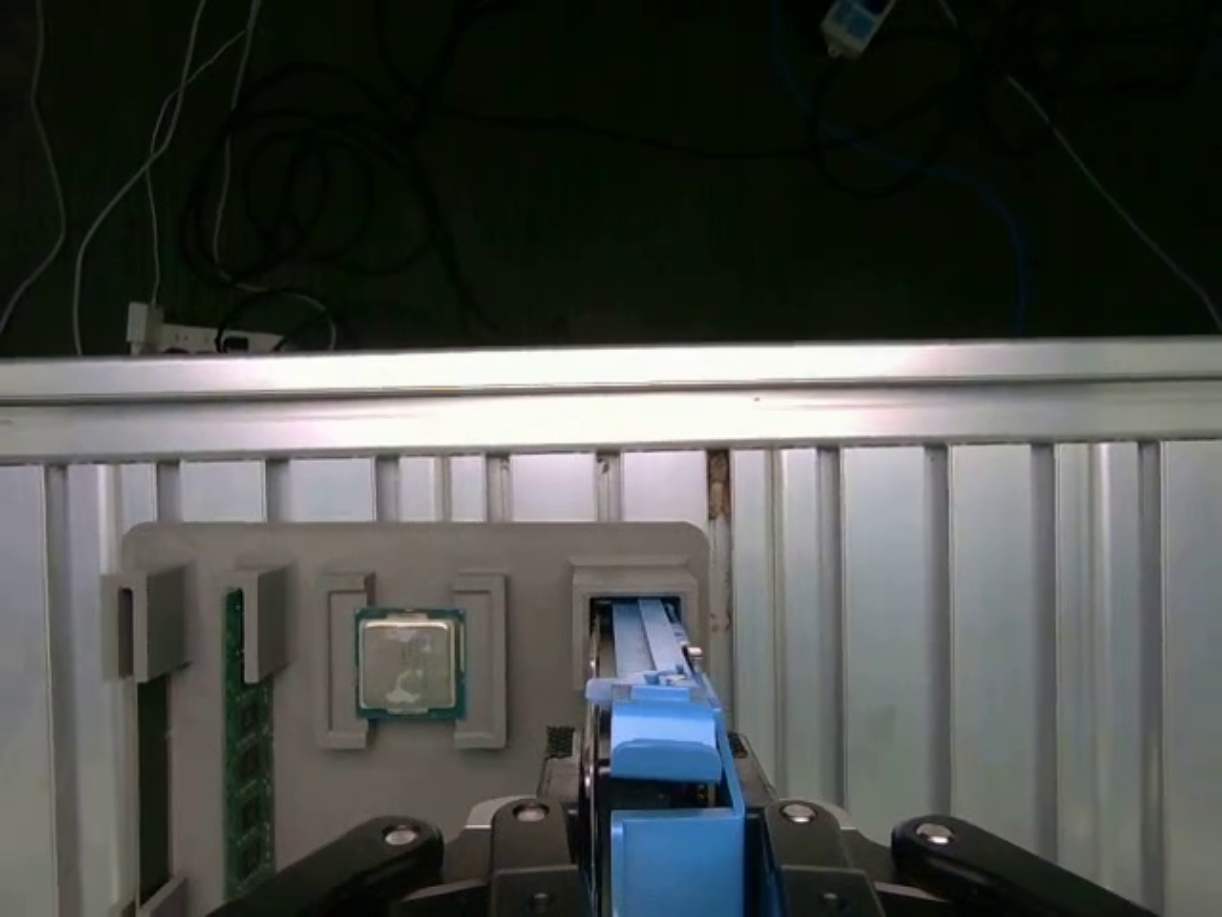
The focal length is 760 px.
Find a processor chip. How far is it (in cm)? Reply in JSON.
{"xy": [411, 661], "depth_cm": 25.1}
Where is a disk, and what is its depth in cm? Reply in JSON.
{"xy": [667, 734], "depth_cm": 12.8}
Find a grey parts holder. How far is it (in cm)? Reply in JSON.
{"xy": [480, 554], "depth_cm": 26.2}
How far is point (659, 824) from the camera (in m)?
0.11
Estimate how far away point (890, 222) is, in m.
1.10
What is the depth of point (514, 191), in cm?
109.4
